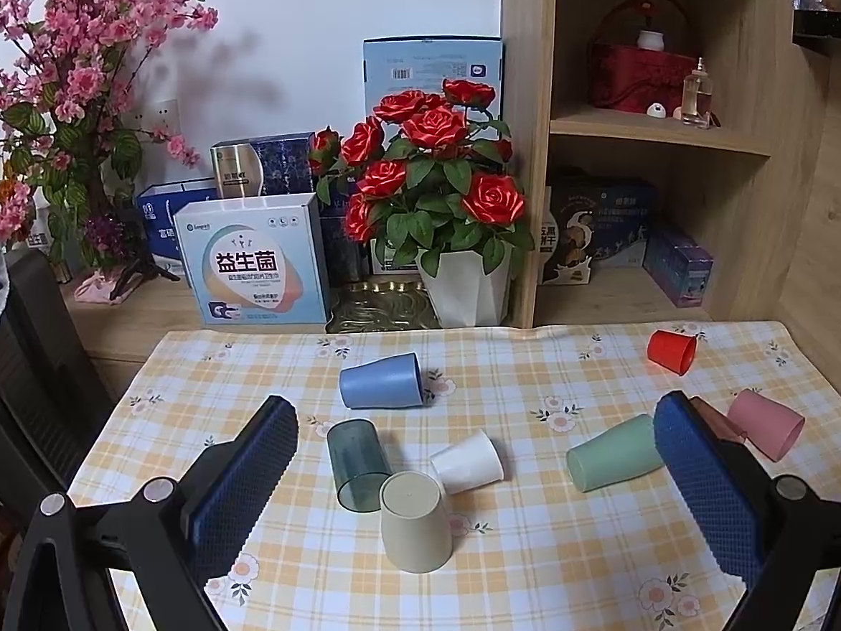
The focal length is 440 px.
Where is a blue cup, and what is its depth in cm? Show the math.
Position in the image: (381, 382)
Endpoints: (374, 360), (387, 410)
Size in the image = √((387 − 374)² + (410 − 360)²) = 52 px
Real size ≈ 6.9 cm
Depth = focal length × real size ÷ size in the image = 440 × 6.9 ÷ 52 = 58.4 cm
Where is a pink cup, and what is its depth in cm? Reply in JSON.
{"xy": [767, 425], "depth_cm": 46.9}
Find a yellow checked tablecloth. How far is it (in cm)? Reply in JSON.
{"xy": [519, 597], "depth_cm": 34.5}
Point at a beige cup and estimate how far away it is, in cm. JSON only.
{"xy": [415, 522], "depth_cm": 33.0}
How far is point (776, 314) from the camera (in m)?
0.769
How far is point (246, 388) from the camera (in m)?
0.596
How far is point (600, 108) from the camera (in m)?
0.788
